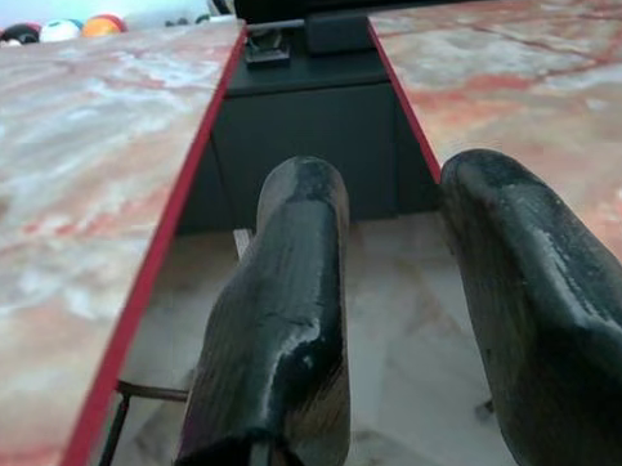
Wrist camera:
The z-distance from the camera to the spot at pixel (x=580, y=193) is 311 millimeters.
The z-distance from the camera to the spot at pixel (x=504, y=41) is 597 millimeters.
The z-distance from the camera to the spot at pixel (x=424, y=80) is 514 millimeters.
The z-distance from the camera to the spot at pixel (x=490, y=65) is 532 millimeters.
The z-distance from the camera to the spot at pixel (x=456, y=74) is 521 millimeters.
The z-distance from the camera to the spot at pixel (x=80, y=153) is 437 millimeters.
The Euclidean distance from the spot at pixel (x=80, y=153) to the spot at pixel (x=490, y=65) measures 408 millimeters.
In the real scene, the spot at pixel (x=456, y=74) and the spot at pixel (x=580, y=193) are separated by 253 millimeters, point to point.
